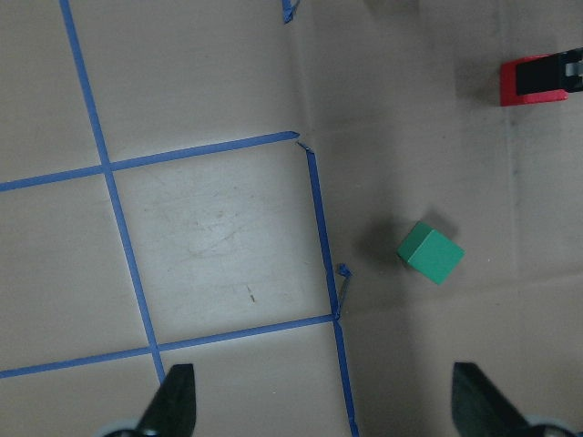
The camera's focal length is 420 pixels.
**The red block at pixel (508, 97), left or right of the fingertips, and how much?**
right: 23.0 centimeters

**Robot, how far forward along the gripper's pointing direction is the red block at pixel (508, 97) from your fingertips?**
34.3 centimeters

